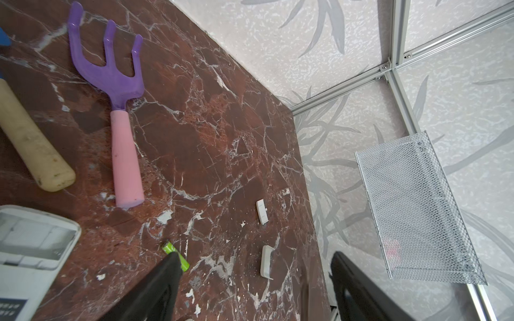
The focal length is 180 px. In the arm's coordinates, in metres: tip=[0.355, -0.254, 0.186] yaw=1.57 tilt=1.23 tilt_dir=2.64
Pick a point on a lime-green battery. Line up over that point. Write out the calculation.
Lime-green battery: pixel (168, 245)
Going straight down, the gripper lands at: (115, 266)
Offset right in the image ~ 0.047 m
Offset up in the image ~ 0.021 m
Image right, in the arm's axes = (cos(yaw), sin(yaw)) = (cos(1.57), sin(1.57)) = (0.001, 1.000)
Image up, in the arm's axes = (-sin(yaw), cos(yaw)) = (-1.000, 0.001)
Move = offset right * image right + offset up * image up = 0.047 * (0.001, 1.000) + 0.021 * (-1.000, 0.001) = (-0.021, 0.047) m
Target = tip + move = (0.355, -0.254) + (-0.021, 0.047) = (0.334, -0.207) m
Distance to move = sqrt((-0.021)**2 + 0.047**2) = 0.051 m
Lined up before the move (within 0.02 m)? 0.051 >= 0.02, so no
